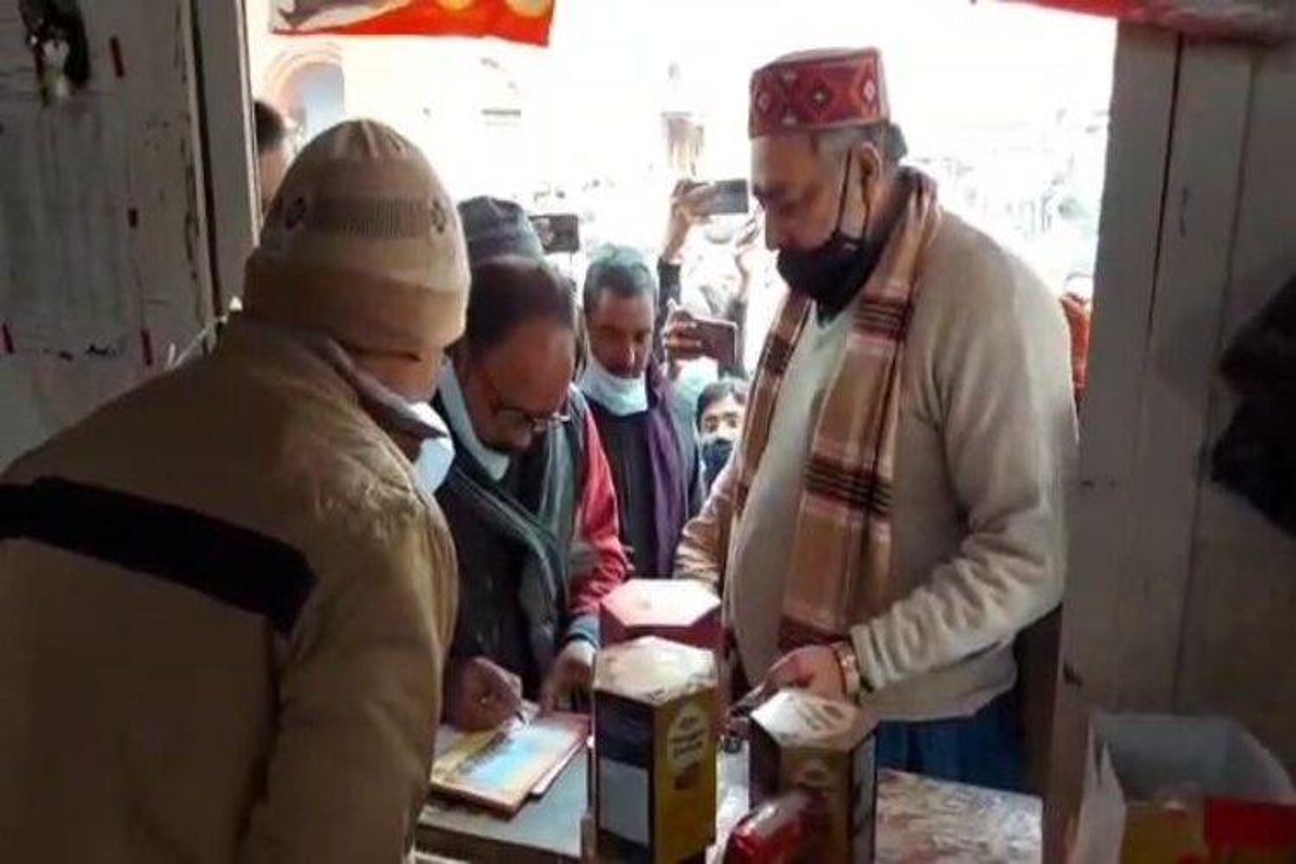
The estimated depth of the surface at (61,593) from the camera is 2.12m.
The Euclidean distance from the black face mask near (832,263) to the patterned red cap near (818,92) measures 0.23m.
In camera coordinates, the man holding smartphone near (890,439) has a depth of 2.76m.
